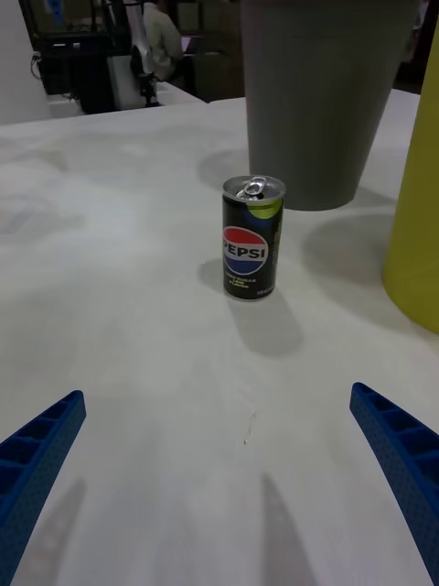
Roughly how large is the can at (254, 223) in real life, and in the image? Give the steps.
Real span ~ 10.9 cm
Opposite edges: (254, 177), (254, 299)
Span in pixels = 299 - 177 = 122 px
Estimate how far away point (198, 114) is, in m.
0.882
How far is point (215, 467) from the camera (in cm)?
21.9
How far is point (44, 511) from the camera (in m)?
0.198
